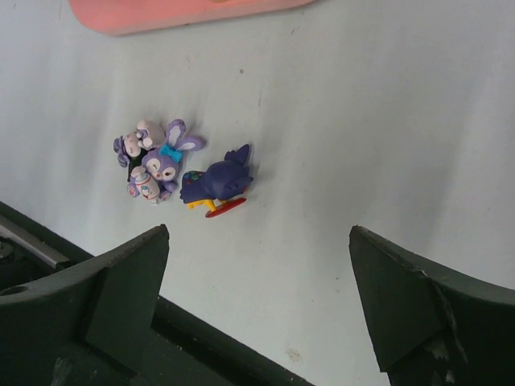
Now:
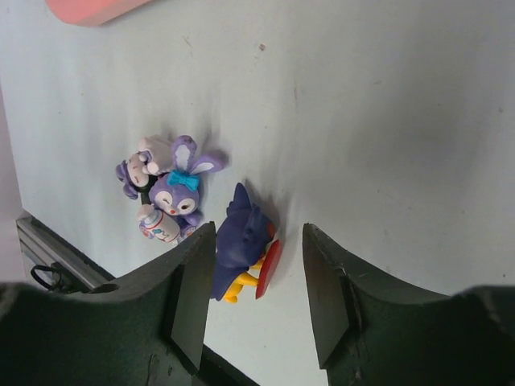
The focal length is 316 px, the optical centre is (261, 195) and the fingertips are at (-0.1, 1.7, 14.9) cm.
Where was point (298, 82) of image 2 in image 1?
[262, 96]
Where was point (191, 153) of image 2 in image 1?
[181, 133]
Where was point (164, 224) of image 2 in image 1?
[150, 184]
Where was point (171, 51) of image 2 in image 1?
[174, 63]
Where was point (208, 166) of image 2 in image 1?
[191, 145]
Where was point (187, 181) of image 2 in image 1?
[173, 154]
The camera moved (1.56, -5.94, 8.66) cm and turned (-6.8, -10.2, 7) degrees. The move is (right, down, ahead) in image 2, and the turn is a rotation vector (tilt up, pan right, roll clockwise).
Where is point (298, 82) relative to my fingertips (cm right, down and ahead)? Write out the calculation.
In image 1: (262, 96)
Lens distortion: small
Corrected for the turn = (262, 96) rotated by (6.8, 10.2, -7) degrees = (305, 48)
Shift in y = 48 - 82 = -34 px
Pixels from centre = 48 - 195 = -147 px
Depth = (focal length * move down - pixels from centre * move ahead) / shift = (316 * (-5.94) - (-147) * 8.66) / (-34) = (-1877.04 - (-1273.02)) / (-34) = -604.02 / (-34) = 17.8 cm
Right of the camera = (x - centre x) * depth / focal length = (298 - 261) * 17.8 / 316 = 2.1 cm
Down from the camera = (y - centre y) * depth / focal length = (82 - 195) * 17.8 / 316 = -6.4 cm
Offset = (right, down, depth) - fingertips = (2.1, -6.4, 17.8) - (-0.1, 1.7, 14.9) = (2.2, -8.1, 2.9) cm
Would closing now pinch that exact spot? no
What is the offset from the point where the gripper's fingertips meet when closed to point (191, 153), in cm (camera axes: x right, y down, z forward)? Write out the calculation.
In image 1: (181, 133)
Lens distortion: small
Corrected for the turn = (181, 133) rotated by (6.8, 10.2, -7) degrees = (228, 102)
Shift in y = 102 - 153 = -51 px
Pixels from centre = 102 - 195 = -93 px
Depth = (focal length * move down - pixels from centre * move ahead) / shift = (316 * (-5.94) - (-93) * 8.66) / (-51) = (-1877.04 - (-805.38)) / (-51) = -1071.66 / (-51) = 21.0 cm
Right of the camera = (x - centre x) * depth / focal length = (191 - 261) * 21.0 / 316 = -4.7 cm
Down from the camera = (y - centre y) * depth / focal length = (153 - 195) * 21.0 / 316 = -2.8 cm
Offset = (right, down, depth) - fingertips = (-4.7, -2.8, 21.0) - (-0.1, 1.7, 14.9) = (-4.6, -4.5, 6.1) cm
Would closing now pinch that exact spot? no
